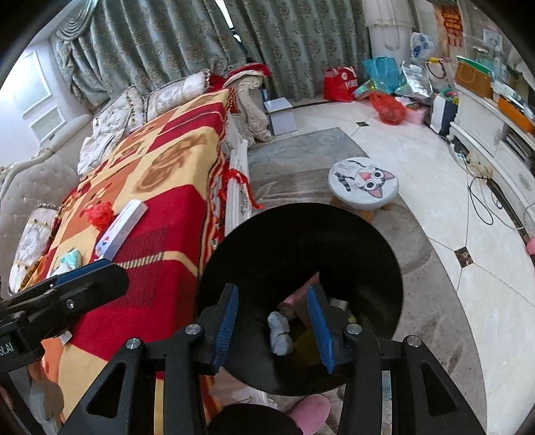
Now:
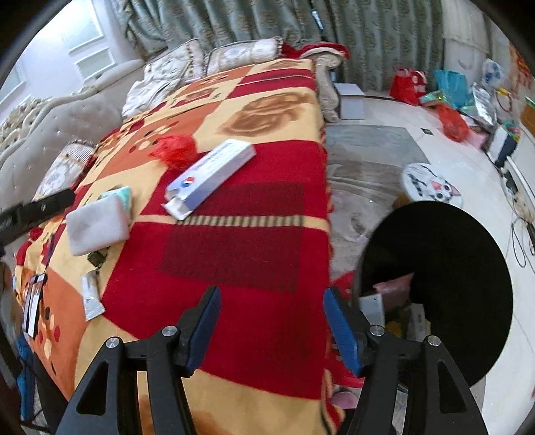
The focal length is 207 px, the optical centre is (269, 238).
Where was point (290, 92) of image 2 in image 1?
[188, 137]
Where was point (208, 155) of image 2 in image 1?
[118, 216]
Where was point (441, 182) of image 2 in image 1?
[371, 171]
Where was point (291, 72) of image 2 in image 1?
[202, 110]
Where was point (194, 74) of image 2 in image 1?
[136, 122]
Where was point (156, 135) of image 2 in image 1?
[97, 199]
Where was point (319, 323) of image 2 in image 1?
[167, 325]
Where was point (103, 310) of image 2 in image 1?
[70, 336]
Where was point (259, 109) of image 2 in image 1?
[162, 161]
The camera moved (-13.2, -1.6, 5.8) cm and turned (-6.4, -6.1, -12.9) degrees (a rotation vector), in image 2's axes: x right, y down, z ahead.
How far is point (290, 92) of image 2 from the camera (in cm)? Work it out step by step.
In image 1: (188, 137)
Lens distortion: too large to triangulate
Estimated depth ≈ 36.8 cm
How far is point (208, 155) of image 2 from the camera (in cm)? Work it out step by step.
In image 1: (118, 216)
Lens distortion: too large to triangulate
Estimated depth ≈ 24.5 cm
